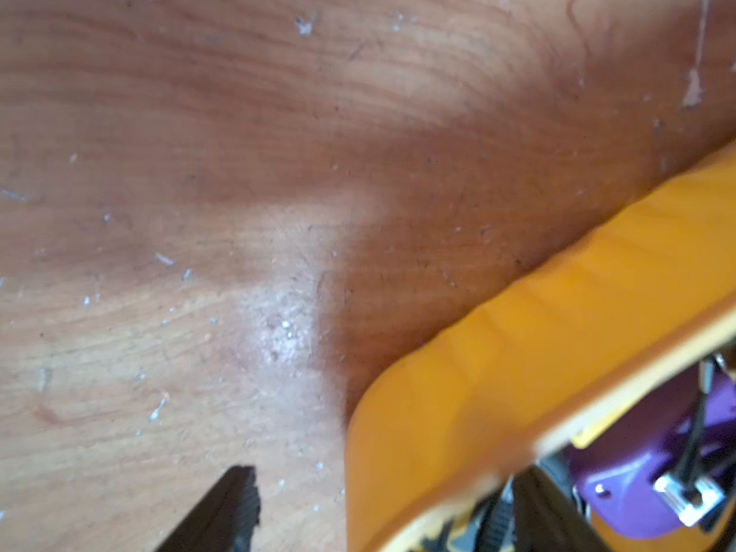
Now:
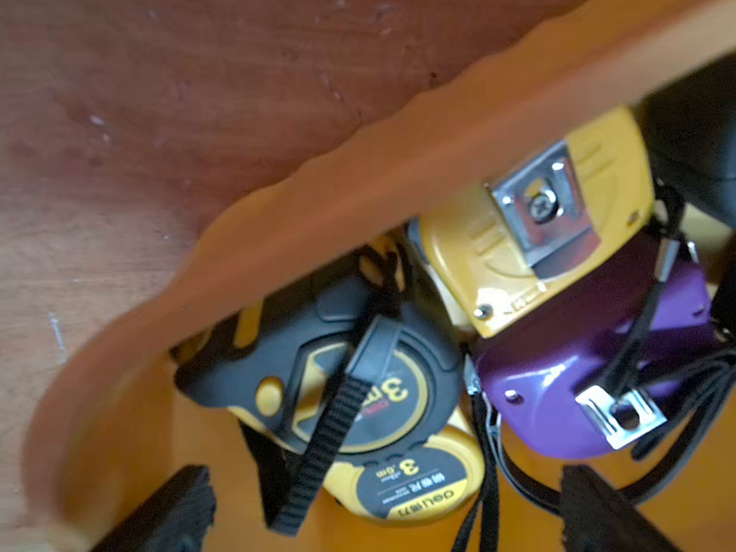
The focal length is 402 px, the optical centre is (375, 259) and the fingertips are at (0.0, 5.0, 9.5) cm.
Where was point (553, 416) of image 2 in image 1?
[636, 504]
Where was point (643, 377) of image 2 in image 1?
[707, 465]
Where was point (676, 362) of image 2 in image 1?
[727, 449]
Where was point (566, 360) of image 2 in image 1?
[641, 458]
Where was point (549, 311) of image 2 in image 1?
[622, 421]
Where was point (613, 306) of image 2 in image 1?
[671, 412]
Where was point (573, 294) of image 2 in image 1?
[638, 406]
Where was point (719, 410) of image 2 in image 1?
out of view
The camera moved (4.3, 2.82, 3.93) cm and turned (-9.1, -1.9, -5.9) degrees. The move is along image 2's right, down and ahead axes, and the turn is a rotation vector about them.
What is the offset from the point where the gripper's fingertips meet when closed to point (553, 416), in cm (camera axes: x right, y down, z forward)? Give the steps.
In image 1: (636, 504)
Lens distortion: small, but non-square pixels can throw off triangulation
Estimated depth ~ 12.5 cm
Right of the camera ~ 5.6 cm
Down from the camera ~ 4.6 cm
Offset = (right, down, depth) - fingertips = (5.6, 4.6, 12.5) - (0.0, 5.0, 9.5) = (5.6, -0.4, 3.0) cm
Between the fingers? no
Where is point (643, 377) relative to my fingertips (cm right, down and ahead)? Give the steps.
In image 1: (707, 465)
Lens distortion: small, but non-square pixels can throw off triangulation
Estimated depth ~ 11.6 cm
Right of the camera ~ 7.8 cm
Down from the camera ~ 3.2 cm
Offset = (right, down, depth) - fingertips = (7.8, 3.2, 11.6) - (0.0, 5.0, 9.5) = (7.8, -1.8, 2.1) cm
Between the fingers? no
